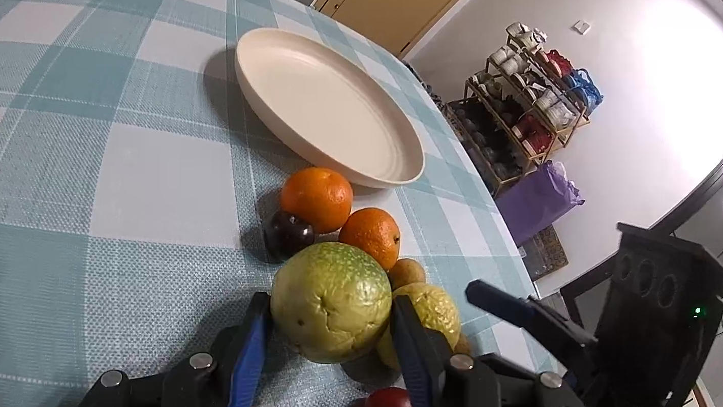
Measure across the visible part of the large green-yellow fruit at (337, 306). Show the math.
Physical span: about 4.5 cm
Edges: (295, 254), (370, 348)
Span in pixels = sqrt((370 - 295)^2 + (348 - 254)^2) = 120 px
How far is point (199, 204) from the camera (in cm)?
17.3
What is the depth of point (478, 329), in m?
0.279
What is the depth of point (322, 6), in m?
2.221
